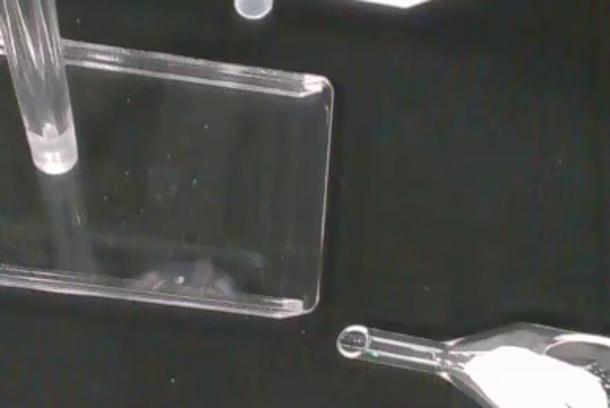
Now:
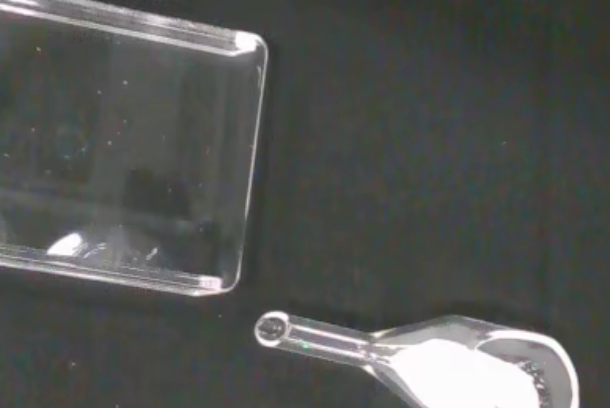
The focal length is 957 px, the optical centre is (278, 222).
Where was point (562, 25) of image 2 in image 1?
[607, 48]
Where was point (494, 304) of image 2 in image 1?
[559, 311]
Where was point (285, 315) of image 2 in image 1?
[364, 329]
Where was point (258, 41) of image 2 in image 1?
[324, 82]
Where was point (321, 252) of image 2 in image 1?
[392, 270]
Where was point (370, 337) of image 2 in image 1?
[444, 346]
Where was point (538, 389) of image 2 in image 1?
[606, 389]
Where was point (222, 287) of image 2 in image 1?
[304, 308]
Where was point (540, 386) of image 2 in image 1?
[607, 386]
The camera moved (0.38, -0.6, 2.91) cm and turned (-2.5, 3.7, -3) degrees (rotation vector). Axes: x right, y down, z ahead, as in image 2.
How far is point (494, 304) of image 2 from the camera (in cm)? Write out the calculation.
Same point in image 1: (559, 311)
Lens distortion: small
Corrected for the turn = (559, 311) rotated by (2.5, -3.7, 3) degrees = (488, 281)
Parallax in y = 281 - 304 = -23 px
Pixels from centre = 281 - 222 = 59 px
Depth = (focal length * move down - pixels from centre * move ahead) / parallax = (957 * (-0.6) - 59 * 2.91) / (-23) = (-574.2 - 171.69) / (-23) = -745.89 / (-23) = 32.4 cm
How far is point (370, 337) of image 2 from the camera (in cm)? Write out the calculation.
Same point in image 1: (444, 346)
Lens distortion: small
Corrected for the turn = (444, 346) rotated by (2.5, -3.7, 3) degrees = (375, 310)
Parallax in y = 310 - 337 = -27 px
Pixels from centre = 310 - 222 = 88 px
Depth = (focal length * move down - pixels from centre * move ahead) / parallax = (957 * (-0.6) - 88 * 2.91) / (-27) = (-574.2 - 256.08) / (-27) = -830.28 / (-27) = 30.8 cm
